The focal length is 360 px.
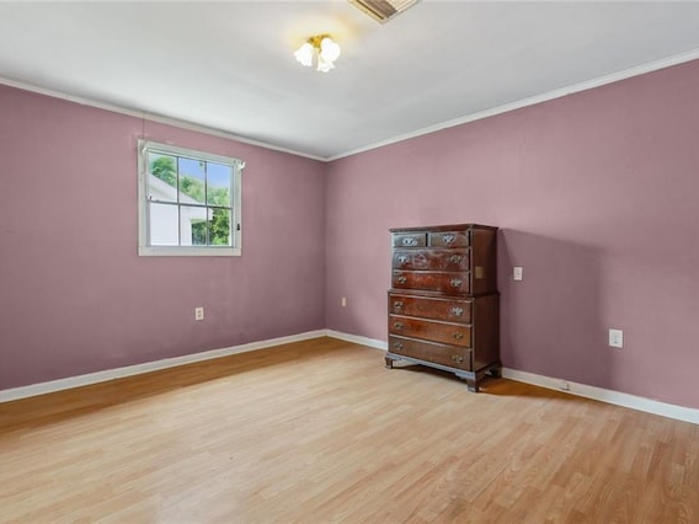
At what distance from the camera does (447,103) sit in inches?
123

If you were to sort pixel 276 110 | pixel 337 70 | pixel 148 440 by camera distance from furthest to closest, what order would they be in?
1. pixel 276 110
2. pixel 337 70
3. pixel 148 440

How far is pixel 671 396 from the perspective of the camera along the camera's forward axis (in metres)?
2.40

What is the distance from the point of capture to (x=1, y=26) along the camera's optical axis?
2.04 metres

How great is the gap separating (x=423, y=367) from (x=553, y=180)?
78.6 inches

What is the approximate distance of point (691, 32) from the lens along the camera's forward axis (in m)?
2.12

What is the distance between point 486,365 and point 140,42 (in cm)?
339

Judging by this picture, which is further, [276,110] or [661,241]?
[276,110]

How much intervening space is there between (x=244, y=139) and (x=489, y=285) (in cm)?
301

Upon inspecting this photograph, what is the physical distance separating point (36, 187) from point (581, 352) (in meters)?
4.40

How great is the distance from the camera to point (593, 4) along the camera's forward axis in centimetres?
188

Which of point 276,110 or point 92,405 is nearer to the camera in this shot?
point 92,405

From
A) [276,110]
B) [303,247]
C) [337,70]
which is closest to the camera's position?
[337,70]

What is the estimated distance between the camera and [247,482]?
1721 millimetres

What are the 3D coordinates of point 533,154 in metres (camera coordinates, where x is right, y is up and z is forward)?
(1.55, 0.91, 3.03)

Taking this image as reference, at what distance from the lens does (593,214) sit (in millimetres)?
2713

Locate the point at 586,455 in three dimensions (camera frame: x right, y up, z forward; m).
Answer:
(1.28, -1.05, 1.95)

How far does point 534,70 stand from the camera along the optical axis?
2561mm

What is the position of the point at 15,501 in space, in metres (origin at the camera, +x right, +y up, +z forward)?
(-1.48, -1.06, 1.58)

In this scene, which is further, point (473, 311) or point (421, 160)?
point (421, 160)

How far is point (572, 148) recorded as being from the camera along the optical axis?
2815 mm

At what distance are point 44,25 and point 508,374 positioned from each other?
13.3 feet

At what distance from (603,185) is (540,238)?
0.57 m
